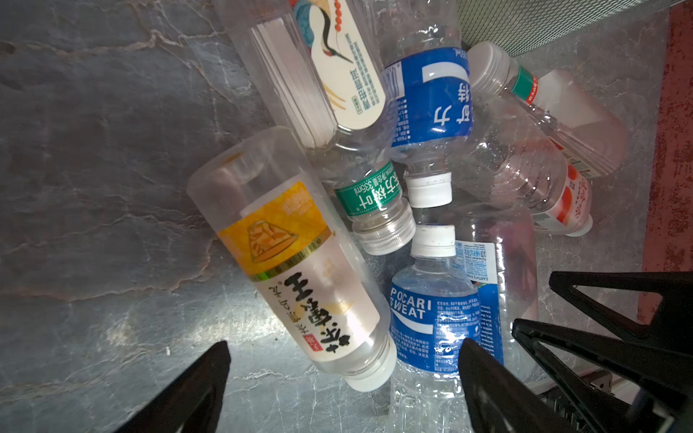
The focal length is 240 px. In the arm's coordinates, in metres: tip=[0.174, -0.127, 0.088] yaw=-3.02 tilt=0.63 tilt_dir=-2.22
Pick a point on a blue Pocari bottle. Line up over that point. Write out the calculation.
Blue Pocari bottle: at (434, 298)
Going straight down, the gripper lands at: (315, 324)
Error right in the picture ~ 0.081 m
Error up in the picture ~ -0.003 m
Picture right, in the arm's axes = (cos(yaw), sin(yaw)) = (cos(-3.02), sin(-3.02)) = (-0.993, -0.121)
Picture up, in the arm's axes = (-sin(yaw), cos(yaw)) = (0.121, -0.993)
Move = error right * picture right + error up * picture up = 0.081 * (-0.993, -0.121) + (-0.003) * (0.121, -0.993) = (-0.081, -0.007) m
Goal = tip + move = (0.174, -0.127) + (-0.081, -0.007) = (0.093, -0.134) m
Distance to move = sqrt((-0.081)**2 + (-0.007)**2) = 0.081 m
Lined up already (within 0.02 m)? 0.081 >= 0.02, so no
